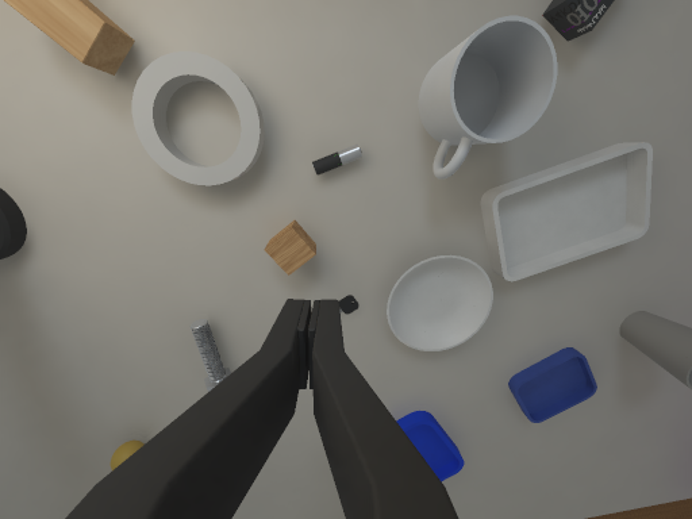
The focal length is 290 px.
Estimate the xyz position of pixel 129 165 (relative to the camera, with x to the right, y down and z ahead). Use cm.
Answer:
(-21.8, -9.4, 28.9)

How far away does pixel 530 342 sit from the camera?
1.347 ft

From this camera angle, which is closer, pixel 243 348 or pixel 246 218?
pixel 246 218

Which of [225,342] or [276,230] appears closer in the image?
[276,230]

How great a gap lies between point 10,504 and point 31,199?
48.7 centimetres

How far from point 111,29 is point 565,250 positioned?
50.5cm

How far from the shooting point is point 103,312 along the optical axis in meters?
0.34

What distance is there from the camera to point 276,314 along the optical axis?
1.183 feet

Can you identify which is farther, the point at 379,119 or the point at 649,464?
the point at 649,464

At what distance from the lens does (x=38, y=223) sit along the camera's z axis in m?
0.30

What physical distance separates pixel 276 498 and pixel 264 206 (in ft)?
1.58

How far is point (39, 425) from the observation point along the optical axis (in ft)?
1.27

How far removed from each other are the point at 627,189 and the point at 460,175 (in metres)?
0.20

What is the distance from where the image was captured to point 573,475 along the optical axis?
525mm

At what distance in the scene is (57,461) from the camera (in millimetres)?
411

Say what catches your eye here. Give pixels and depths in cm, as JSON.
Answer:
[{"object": "bolt", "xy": [208, 353], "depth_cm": 34.5}, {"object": "key", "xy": [348, 304], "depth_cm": 36.0}, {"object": "bowl", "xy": [439, 303], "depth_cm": 37.1}, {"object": "block", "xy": [291, 248], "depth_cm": 29.4}, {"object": "mug", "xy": [488, 88], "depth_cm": 28.9}, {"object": "battery", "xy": [337, 160], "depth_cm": 29.1}]

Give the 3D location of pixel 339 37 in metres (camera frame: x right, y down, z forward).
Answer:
(-0.006, -0.206, 0.267)

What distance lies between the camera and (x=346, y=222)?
0.33 meters
